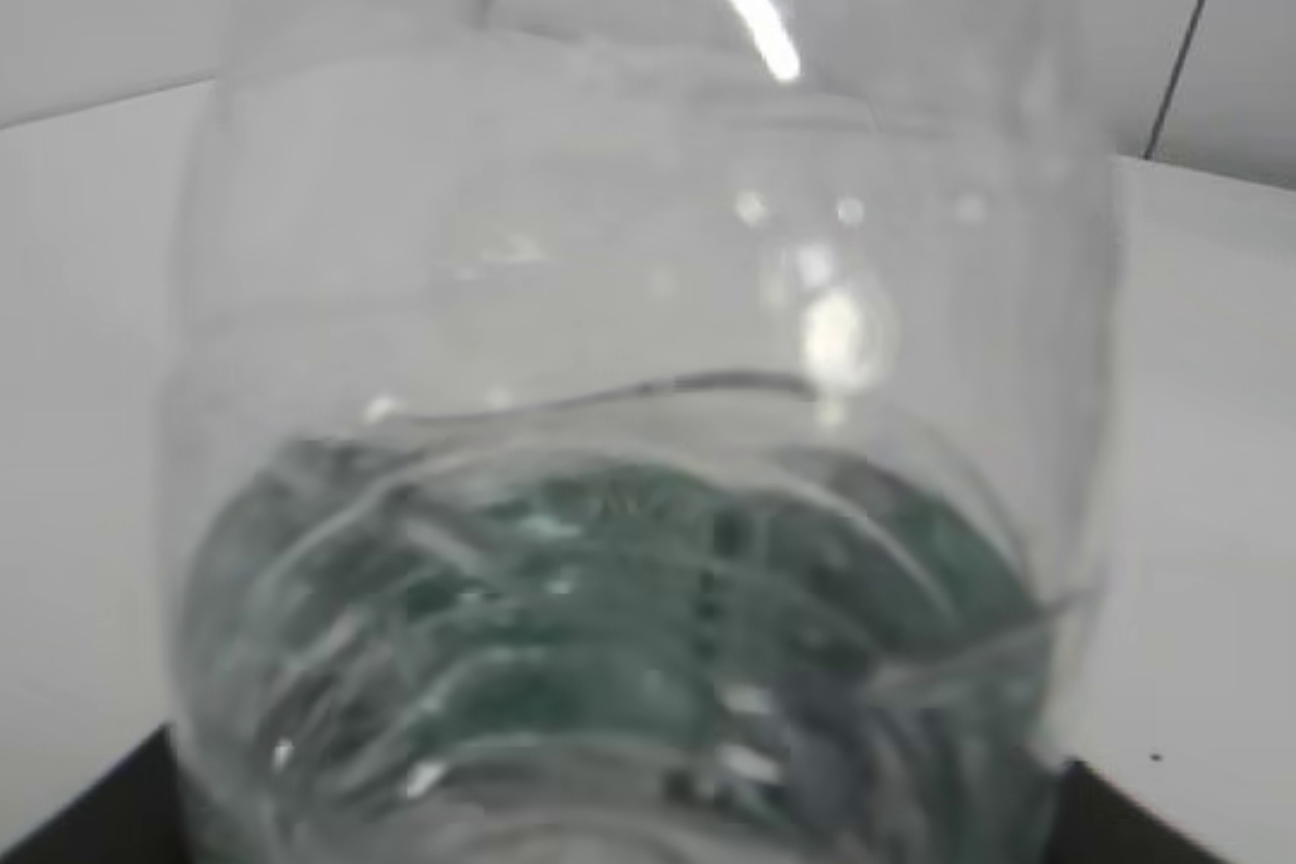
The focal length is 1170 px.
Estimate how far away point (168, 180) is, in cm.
41.9
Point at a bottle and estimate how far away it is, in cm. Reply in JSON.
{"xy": [638, 400], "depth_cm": 31.7}
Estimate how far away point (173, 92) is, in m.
0.514
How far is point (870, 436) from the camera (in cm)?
32.4
